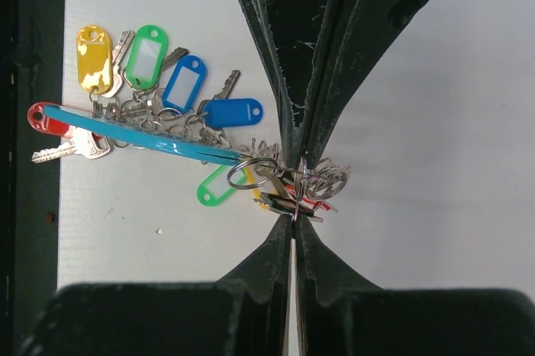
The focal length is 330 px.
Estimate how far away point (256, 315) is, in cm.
4.1
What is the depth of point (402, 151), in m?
0.32
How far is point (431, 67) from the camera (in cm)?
32.4
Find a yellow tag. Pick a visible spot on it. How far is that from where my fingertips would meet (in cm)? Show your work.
Where the fingertips would meet: at (292, 221), depth ≈ 14.9 cm
Yellow tag: at (92, 38), depth ≈ 23.9 cm
Ahead = object depth - fingertip depth = 23.9 - 14.9 = 9.0 cm
Right of the fingertips ≈ -14.8 cm
Down from the fingertips ≈ -12.4 cm
Distance = sqrt(ahead^2 + right^2 + down^2) = sqrt(9.0^2 + (-14.8)^2 + (-12.4)^2) = 21.3 cm
